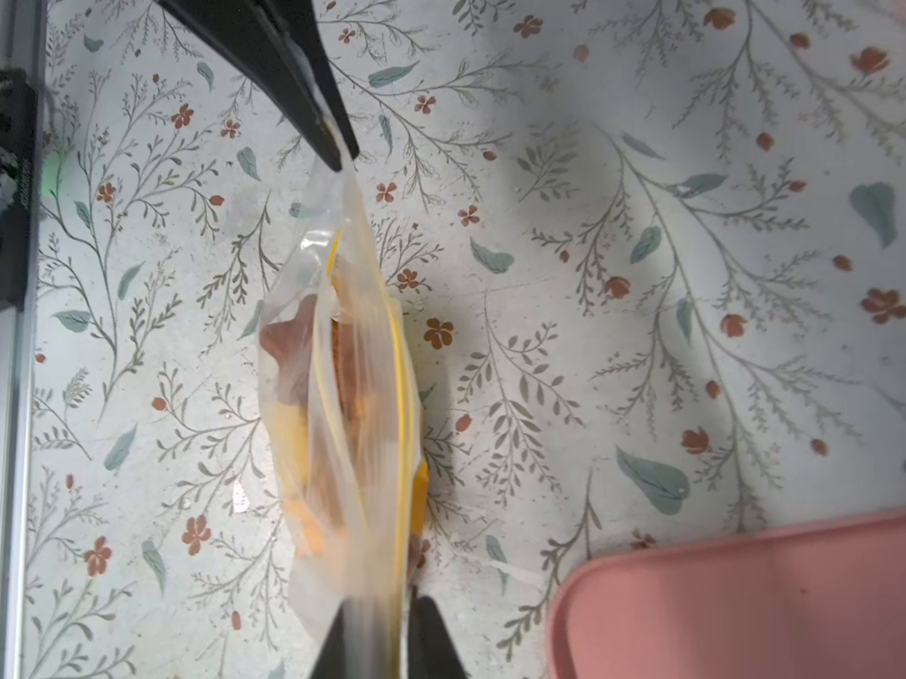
Relative to the gripper, the pink tray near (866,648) is on the right.
In the camera picture, the jaws need to travel toward the pink tray by going down.
The gripper's remaining advance to be level with the pink tray is 0.051 metres.
